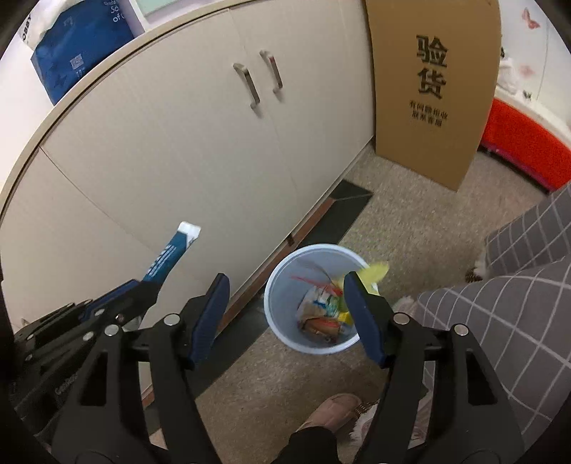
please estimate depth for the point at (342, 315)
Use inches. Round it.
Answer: 23 in
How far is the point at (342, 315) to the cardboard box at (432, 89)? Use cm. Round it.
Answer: 79 cm
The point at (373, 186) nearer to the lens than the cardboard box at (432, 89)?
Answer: no
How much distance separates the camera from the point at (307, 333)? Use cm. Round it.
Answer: 59 cm
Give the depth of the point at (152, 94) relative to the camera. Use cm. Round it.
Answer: 25 cm
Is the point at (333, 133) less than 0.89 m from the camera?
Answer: yes
